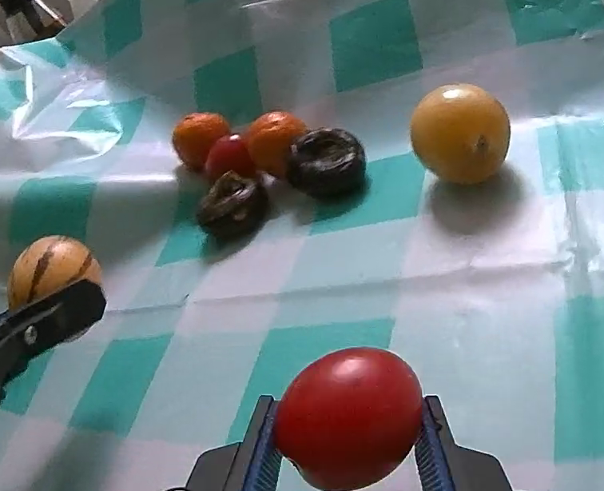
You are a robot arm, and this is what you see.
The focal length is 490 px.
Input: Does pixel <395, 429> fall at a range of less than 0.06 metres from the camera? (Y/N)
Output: N.
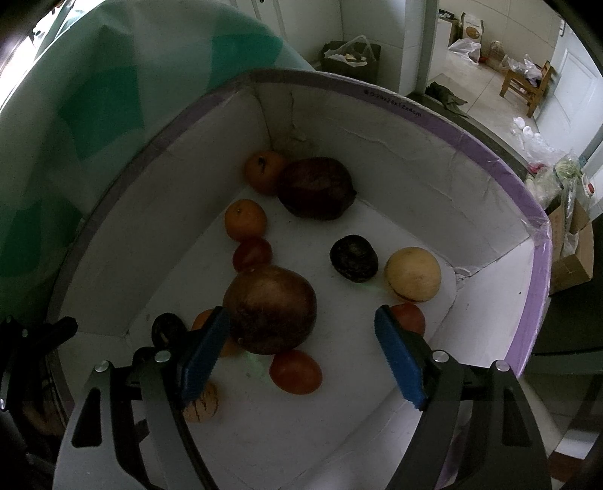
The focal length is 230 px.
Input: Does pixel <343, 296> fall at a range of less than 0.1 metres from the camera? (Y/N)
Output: N.
